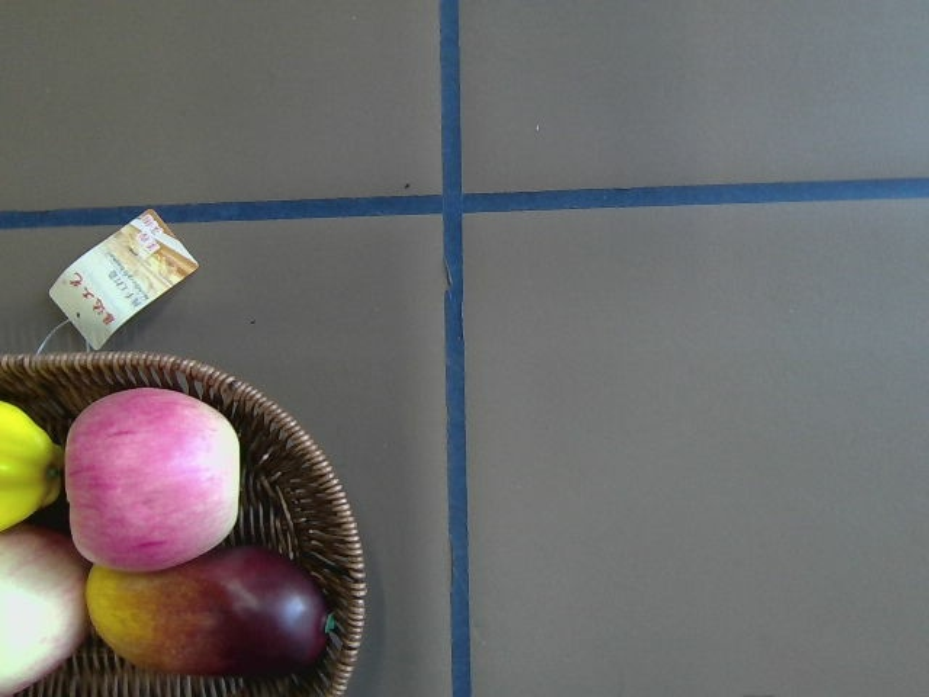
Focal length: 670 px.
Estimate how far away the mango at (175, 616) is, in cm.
30.9
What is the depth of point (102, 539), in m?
0.281
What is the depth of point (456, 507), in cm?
35.9
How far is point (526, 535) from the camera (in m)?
0.357
